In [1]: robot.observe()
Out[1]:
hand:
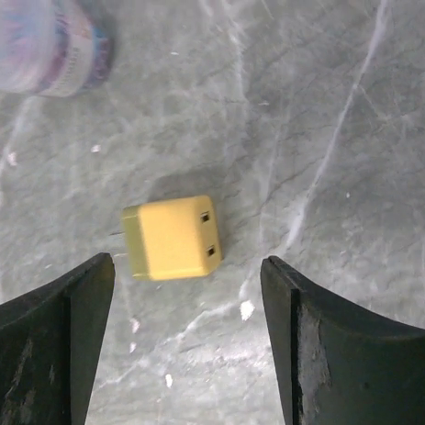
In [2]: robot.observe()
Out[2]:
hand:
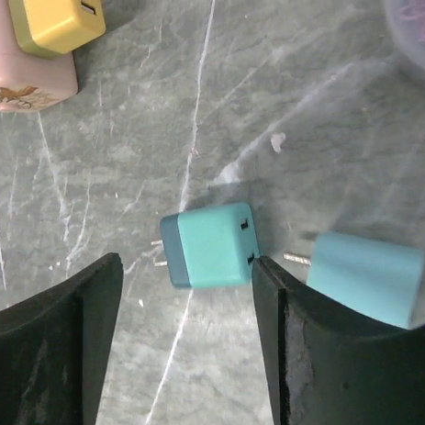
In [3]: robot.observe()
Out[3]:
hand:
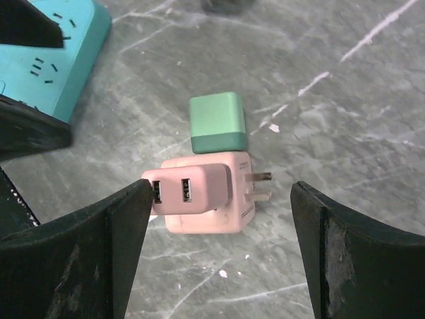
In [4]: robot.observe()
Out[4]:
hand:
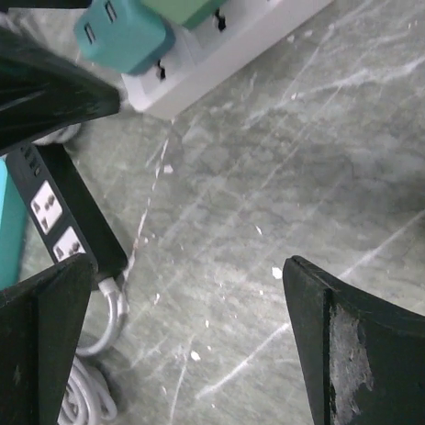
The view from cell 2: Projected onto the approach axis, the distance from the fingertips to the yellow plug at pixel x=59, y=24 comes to 11.3 cm.
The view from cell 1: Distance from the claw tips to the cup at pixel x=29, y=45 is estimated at 12.9 cm.
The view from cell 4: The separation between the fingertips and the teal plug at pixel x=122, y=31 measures 13.3 cm.
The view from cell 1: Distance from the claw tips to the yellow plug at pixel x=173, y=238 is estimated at 3.4 cm.
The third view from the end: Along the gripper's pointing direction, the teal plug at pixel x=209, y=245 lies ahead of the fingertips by 2.3 cm.
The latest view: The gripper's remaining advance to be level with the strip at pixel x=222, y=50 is 13.2 cm.
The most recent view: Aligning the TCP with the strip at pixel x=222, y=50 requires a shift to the right.
